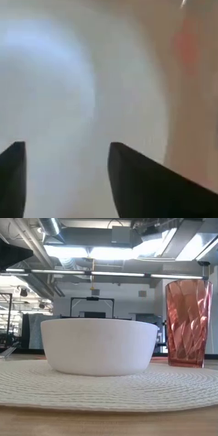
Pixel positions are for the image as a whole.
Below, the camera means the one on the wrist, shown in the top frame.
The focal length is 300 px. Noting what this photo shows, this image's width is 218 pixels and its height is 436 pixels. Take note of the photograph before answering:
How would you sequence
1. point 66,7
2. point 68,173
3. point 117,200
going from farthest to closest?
point 66,7
point 68,173
point 117,200

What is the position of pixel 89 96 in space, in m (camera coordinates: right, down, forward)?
(-0.028, -0.017, 0.414)

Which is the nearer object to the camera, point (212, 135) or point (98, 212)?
point (98, 212)

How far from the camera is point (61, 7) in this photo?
445 millimetres

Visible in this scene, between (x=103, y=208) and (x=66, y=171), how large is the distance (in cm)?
6.3

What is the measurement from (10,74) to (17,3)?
0.382 feet

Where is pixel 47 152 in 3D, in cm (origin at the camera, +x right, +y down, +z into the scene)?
(-7.8, 5.5, 36.9)

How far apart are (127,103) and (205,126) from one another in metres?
0.121

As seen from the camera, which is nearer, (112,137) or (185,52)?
(112,137)

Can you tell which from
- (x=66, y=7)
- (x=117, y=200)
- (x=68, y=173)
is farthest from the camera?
(x=66, y=7)

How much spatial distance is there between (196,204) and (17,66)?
1.173 feet

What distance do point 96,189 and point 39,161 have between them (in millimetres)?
79

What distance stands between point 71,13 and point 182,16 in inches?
7.54

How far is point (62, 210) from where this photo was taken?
13.99 inches

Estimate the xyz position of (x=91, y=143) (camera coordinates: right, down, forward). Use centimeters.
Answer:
(-2.4, 4.5, 39.5)

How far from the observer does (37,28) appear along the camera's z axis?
41.6cm

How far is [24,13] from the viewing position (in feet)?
1.364

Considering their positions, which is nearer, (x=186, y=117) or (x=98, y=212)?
(x=98, y=212)

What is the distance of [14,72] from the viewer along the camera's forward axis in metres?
0.383

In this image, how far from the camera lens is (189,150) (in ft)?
1.471

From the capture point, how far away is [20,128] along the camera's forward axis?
36.4 cm

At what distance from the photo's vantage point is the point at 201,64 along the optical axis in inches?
20.07

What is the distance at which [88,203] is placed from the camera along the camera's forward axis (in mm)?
370
